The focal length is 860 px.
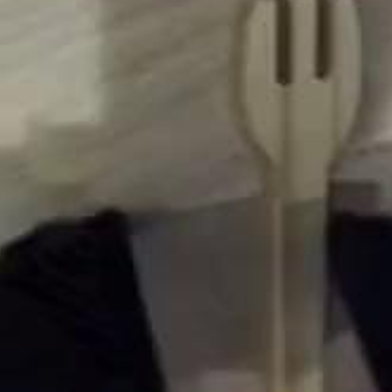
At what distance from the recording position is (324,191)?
21.0cm

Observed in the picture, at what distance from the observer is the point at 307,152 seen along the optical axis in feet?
0.674

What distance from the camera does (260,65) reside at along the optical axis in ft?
0.649

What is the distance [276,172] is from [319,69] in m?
0.025

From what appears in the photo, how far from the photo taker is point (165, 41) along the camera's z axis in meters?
0.194

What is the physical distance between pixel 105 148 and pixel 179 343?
0.184 feet

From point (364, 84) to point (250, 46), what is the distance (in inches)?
1.14

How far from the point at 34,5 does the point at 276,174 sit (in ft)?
0.224

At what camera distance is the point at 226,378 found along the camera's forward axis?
23.1 centimetres

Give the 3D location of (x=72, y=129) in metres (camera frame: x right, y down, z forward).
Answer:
(-0.028, -0.015, 0.198)

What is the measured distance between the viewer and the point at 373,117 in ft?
0.690

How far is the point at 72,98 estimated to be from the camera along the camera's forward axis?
195 millimetres

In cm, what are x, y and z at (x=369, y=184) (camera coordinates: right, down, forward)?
(4.0, -0.3, 21.7)

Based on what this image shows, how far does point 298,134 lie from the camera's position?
0.667 ft

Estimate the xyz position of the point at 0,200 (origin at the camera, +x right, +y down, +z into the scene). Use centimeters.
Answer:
(-4.6, 0.1, 20.1)

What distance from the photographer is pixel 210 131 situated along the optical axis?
0.670 ft
